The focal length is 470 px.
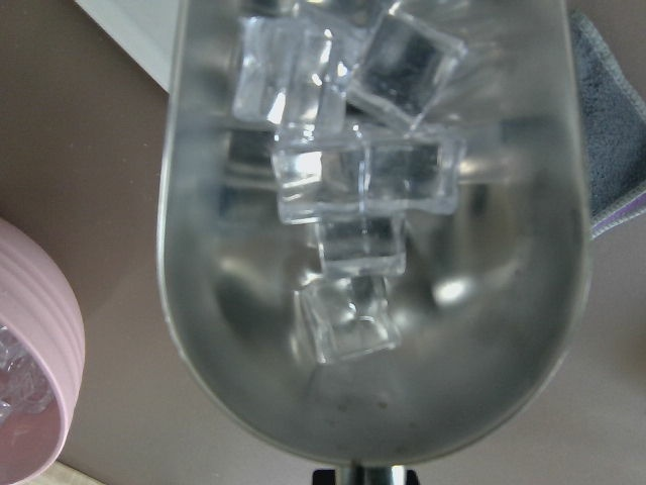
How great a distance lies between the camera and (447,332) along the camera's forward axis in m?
0.18

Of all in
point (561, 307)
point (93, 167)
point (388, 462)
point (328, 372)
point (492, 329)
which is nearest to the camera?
point (388, 462)

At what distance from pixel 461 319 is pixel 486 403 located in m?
0.04

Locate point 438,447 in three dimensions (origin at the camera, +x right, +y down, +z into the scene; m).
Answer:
(0.031, 0.056, 0.127)

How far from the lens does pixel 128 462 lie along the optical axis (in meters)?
0.43

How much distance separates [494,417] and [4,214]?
30.0 centimetres

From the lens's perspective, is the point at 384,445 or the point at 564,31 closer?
the point at 384,445

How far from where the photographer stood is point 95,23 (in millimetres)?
231

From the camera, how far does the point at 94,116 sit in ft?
0.84

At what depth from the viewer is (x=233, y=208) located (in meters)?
0.20

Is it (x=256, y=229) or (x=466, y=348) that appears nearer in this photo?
(x=466, y=348)

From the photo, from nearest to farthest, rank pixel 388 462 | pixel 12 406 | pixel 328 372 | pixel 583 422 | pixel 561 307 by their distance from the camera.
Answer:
pixel 388 462 → pixel 328 372 → pixel 561 307 → pixel 12 406 → pixel 583 422

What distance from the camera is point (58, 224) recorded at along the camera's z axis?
0.29m

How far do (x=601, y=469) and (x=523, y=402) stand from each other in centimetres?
36.6

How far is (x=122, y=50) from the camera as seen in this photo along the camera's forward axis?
0.780ft

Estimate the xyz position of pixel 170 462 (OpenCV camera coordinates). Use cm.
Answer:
(-14.1, 20.2, 42.5)

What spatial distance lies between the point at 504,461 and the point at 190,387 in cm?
28.6

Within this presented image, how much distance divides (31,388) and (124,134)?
18.3 cm

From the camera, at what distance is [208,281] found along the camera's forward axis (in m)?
0.18

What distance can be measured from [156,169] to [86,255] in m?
0.08

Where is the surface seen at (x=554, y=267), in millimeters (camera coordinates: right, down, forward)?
(105, 12, 212)

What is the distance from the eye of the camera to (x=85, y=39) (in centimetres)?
23.5

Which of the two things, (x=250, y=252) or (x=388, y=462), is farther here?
(x=250, y=252)
